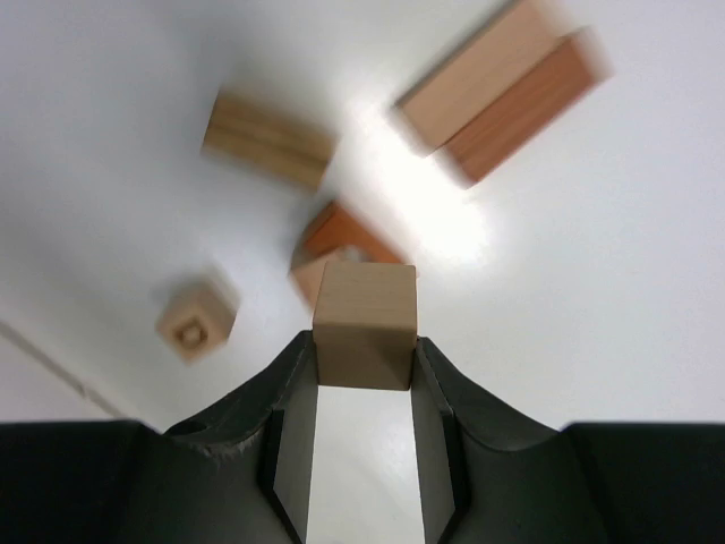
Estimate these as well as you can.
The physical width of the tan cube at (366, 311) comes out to 2.9cm.
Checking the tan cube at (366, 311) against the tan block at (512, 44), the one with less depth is the tan cube.
